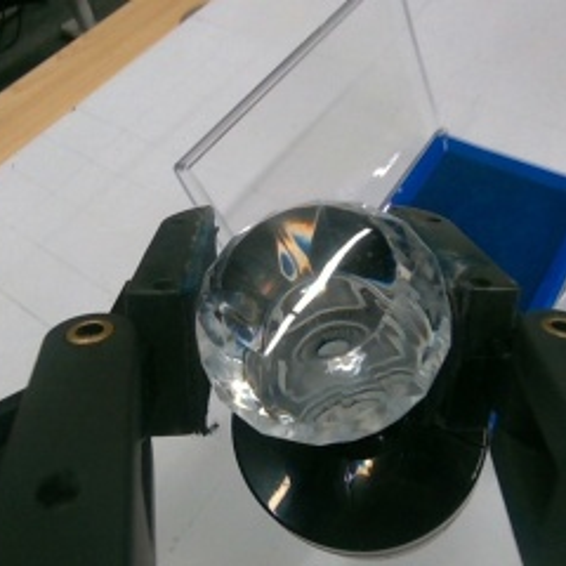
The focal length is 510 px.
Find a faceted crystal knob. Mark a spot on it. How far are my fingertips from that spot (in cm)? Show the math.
Where the fingertips would meet: at (299, 261), depth ≈ 10.8 cm
Faceted crystal knob: at (347, 270), depth ≈ 8.8 cm
Forward = object depth − fingertip depth = 8.8 − 10.8 = -2.0 cm
Right of the fingertips ≈ 0.7 cm
Down from the fingertips ≈ 0.2 cm
Total distance = √(forward² + right² + down²) = √((-2.0)² + 0.7² + 0.2²) = 2.1 cm
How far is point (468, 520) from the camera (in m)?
0.178
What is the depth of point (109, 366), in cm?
7.0
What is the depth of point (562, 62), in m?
0.308
